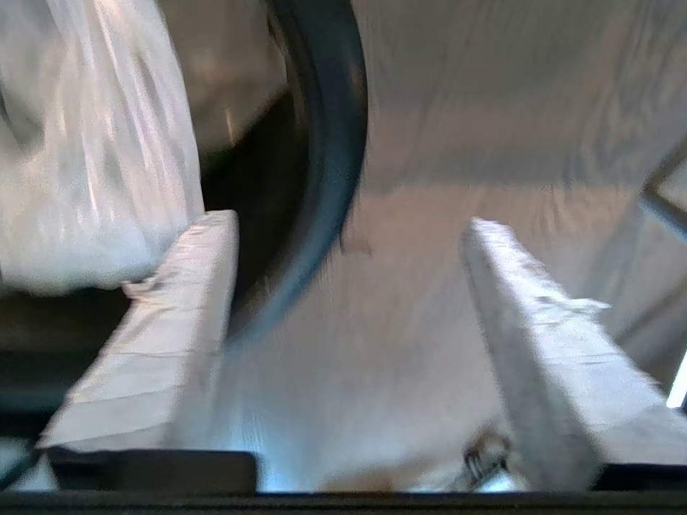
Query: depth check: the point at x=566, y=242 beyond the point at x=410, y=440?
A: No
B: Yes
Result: A
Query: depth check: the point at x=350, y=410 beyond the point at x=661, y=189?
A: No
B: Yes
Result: B
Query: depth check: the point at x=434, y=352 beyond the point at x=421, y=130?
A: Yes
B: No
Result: A
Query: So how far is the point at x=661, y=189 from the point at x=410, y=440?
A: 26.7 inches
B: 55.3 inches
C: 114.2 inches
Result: A
